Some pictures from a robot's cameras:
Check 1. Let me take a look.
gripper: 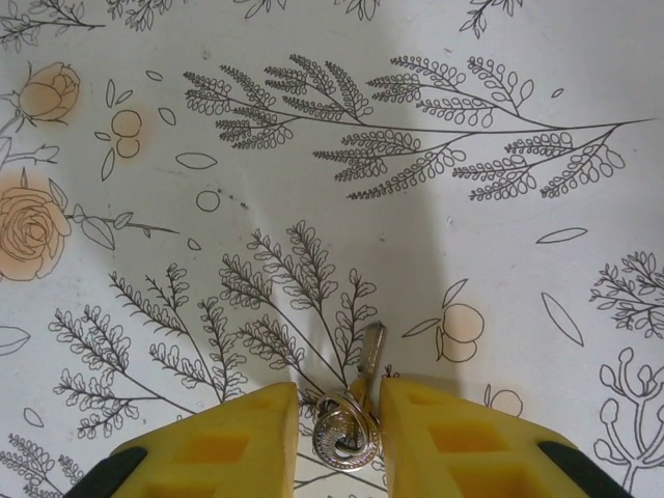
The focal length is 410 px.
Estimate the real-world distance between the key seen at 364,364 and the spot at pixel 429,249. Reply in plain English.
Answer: It's about 3.1 cm.
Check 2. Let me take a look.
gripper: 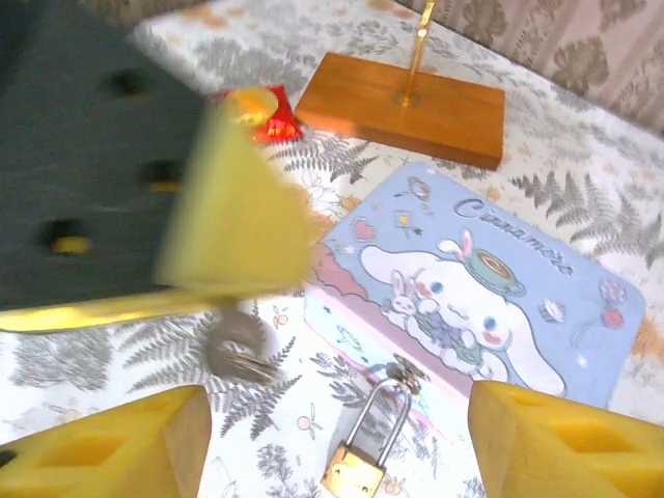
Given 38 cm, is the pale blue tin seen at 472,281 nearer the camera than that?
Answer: Yes.
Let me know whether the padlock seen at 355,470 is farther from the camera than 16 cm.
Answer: Yes.
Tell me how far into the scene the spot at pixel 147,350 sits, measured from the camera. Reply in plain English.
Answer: The depth is 27.6 cm.
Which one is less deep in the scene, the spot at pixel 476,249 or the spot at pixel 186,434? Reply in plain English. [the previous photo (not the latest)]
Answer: The spot at pixel 186,434 sits closer.
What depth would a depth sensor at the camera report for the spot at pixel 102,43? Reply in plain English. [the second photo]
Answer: The spot at pixel 102,43 sits about 6.6 cm away.
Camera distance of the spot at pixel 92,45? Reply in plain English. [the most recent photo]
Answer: Its depth is about 6.6 cm.
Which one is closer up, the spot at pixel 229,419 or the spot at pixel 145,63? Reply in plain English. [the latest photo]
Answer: Closer: the spot at pixel 145,63
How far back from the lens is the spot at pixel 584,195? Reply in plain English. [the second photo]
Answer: It's 39.4 cm away.
